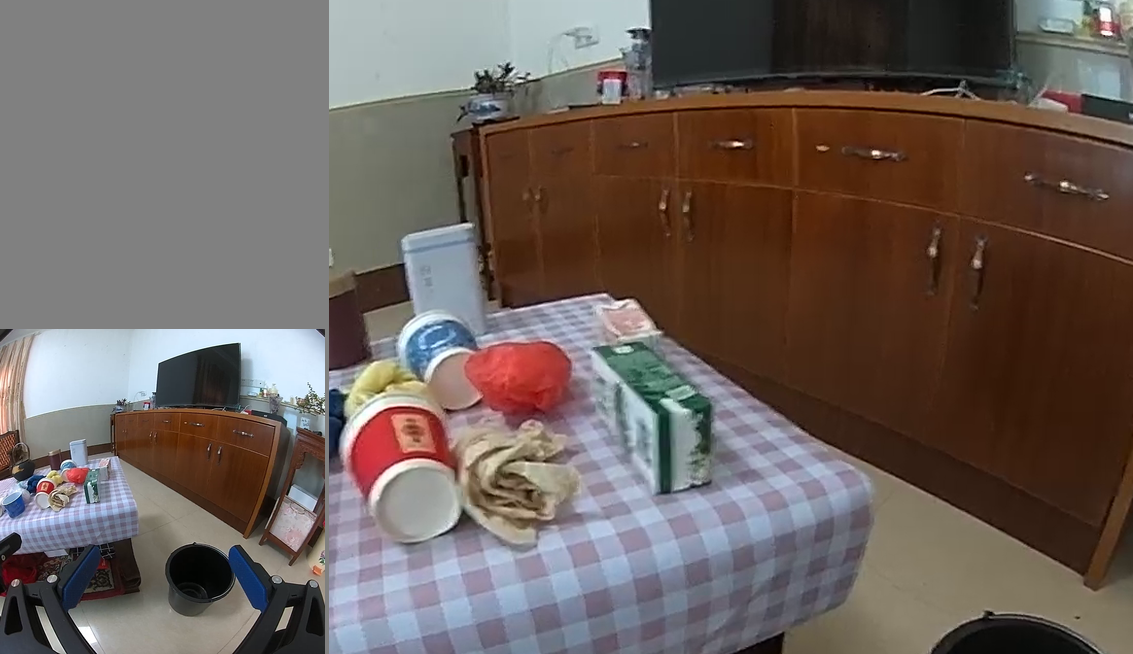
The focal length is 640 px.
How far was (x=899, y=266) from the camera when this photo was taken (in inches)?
46.27

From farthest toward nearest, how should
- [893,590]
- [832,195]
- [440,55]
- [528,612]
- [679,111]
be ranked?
1. [440,55]
2. [679,111]
3. [832,195]
4. [893,590]
5. [528,612]

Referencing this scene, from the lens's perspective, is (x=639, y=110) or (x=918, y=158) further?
(x=639, y=110)

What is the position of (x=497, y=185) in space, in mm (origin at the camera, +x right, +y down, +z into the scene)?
(-872, -584, 2303)

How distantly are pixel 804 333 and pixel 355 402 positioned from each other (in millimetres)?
1076

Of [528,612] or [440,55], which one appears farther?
[440,55]

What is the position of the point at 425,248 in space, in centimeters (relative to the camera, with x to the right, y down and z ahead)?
(-32.2, -9.9, 62.5)

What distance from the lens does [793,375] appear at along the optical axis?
143.4 cm

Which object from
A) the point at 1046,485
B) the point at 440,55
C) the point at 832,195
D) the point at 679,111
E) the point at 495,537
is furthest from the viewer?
the point at 440,55

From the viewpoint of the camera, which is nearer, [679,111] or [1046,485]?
[1046,485]

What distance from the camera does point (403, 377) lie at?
1.477 feet

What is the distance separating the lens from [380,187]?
2.50m

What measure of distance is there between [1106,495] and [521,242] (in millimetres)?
2026

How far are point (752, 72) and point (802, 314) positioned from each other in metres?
0.75

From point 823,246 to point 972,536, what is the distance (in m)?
0.64

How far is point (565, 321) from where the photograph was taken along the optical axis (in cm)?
70.4

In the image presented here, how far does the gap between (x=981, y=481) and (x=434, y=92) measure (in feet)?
8.88

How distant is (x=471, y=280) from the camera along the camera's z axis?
2.143ft

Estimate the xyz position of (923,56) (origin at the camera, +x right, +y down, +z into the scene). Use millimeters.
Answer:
(446, -632, 1299)

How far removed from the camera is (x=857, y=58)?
1420mm

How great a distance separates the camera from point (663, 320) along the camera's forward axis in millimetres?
1739

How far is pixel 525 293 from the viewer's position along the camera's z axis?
233.6 cm

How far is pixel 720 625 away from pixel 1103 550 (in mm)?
902
